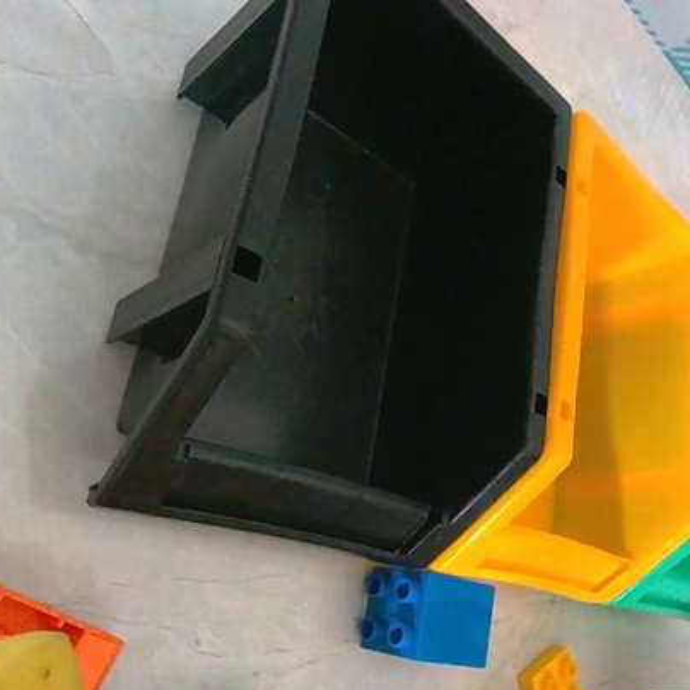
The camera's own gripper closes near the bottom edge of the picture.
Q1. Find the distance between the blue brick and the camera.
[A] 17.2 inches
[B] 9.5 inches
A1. B

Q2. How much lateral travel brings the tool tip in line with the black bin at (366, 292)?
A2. Left by 0.7 inches.

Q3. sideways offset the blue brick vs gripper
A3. Right by 0.3 inches.

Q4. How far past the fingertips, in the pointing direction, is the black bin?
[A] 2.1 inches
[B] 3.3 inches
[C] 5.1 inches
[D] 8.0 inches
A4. D

